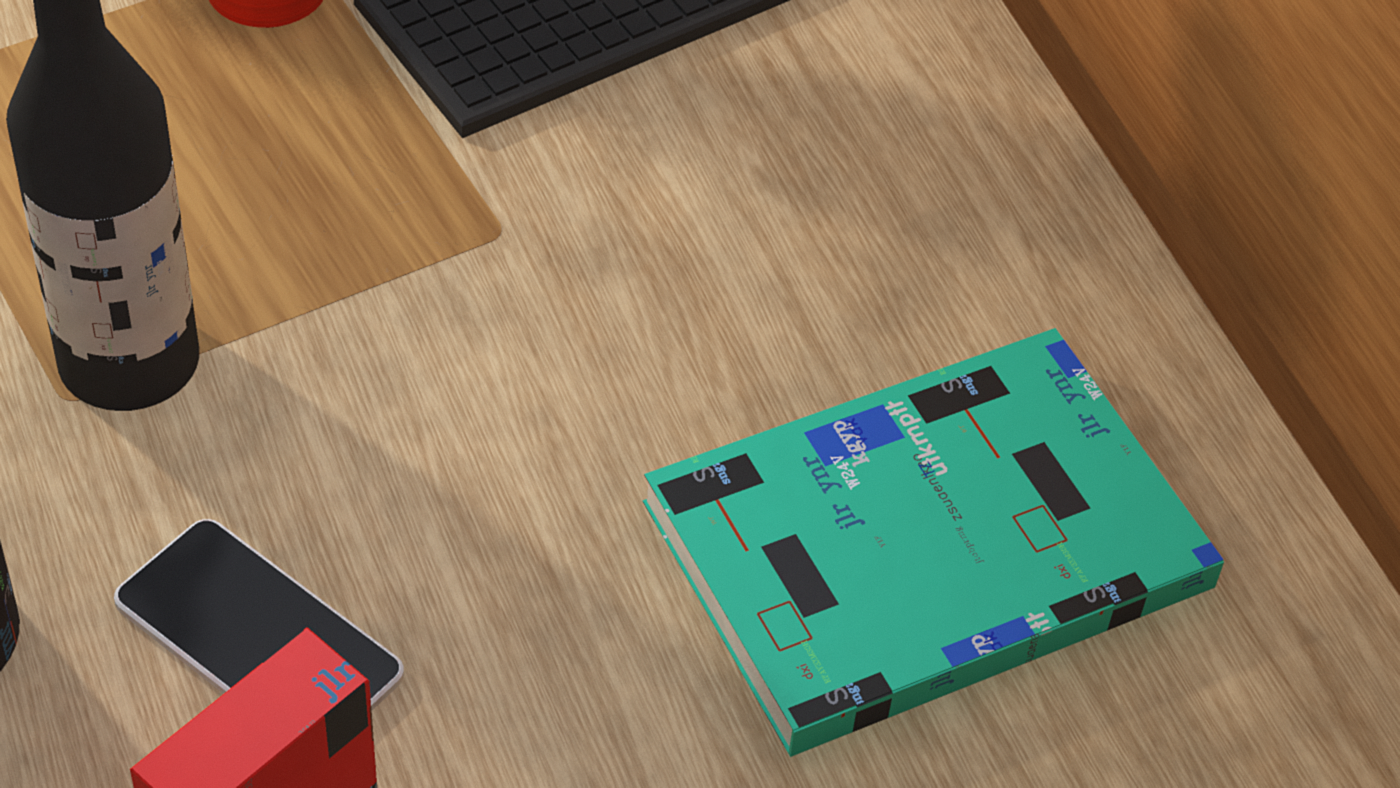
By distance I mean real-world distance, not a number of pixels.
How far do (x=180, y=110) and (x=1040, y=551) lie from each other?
0.570 m

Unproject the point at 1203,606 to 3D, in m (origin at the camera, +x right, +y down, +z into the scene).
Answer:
(0.260, 0.110, 1.395)

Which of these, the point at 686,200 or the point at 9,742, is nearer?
the point at 9,742

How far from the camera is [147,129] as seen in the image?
1.302 meters

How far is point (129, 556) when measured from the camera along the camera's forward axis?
1.378 m

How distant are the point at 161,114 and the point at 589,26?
369mm

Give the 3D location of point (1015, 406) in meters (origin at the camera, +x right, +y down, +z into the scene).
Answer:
(0.168, 0.007, 1.440)

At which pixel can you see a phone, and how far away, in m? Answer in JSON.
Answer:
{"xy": [239, 611], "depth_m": 1.351}

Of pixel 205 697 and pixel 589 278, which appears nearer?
pixel 205 697

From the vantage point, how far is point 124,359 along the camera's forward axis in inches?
55.23

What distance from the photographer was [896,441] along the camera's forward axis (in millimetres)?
1421

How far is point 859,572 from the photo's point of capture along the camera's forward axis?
1367 mm

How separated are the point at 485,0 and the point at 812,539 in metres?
0.437

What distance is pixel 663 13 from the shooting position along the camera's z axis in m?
1.625

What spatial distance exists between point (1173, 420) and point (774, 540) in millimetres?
246

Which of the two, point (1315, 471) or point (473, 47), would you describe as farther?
point (473, 47)

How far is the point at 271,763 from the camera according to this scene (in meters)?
1.098

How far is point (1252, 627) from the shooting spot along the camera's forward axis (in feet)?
4.554
